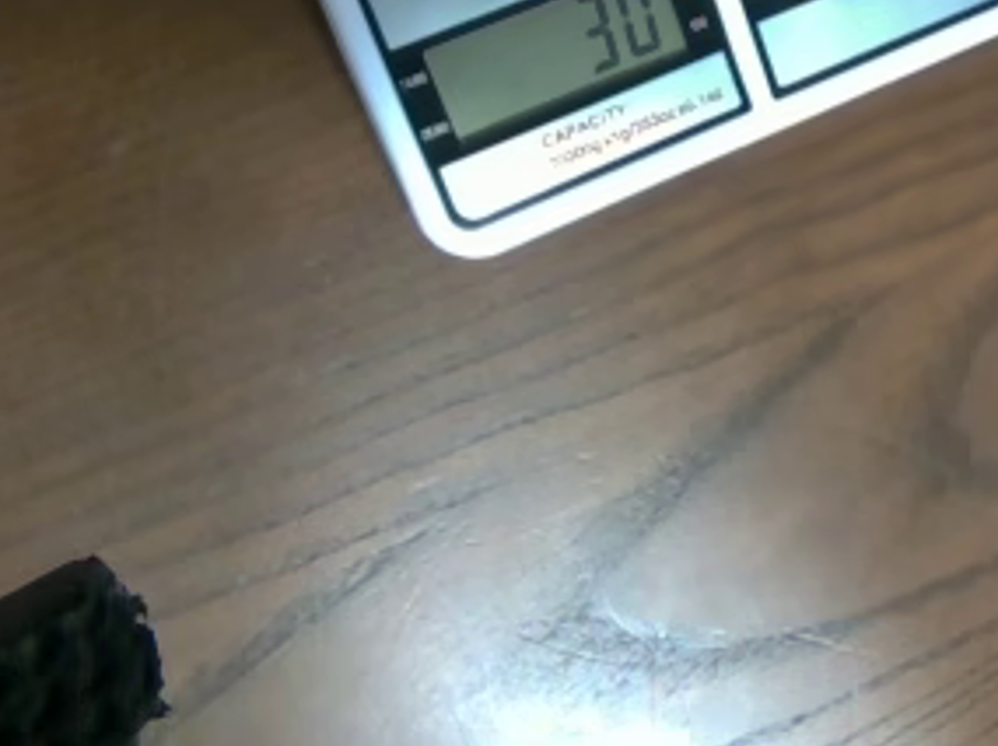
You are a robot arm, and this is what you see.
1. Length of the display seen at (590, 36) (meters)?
0.051
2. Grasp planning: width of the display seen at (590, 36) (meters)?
0.019
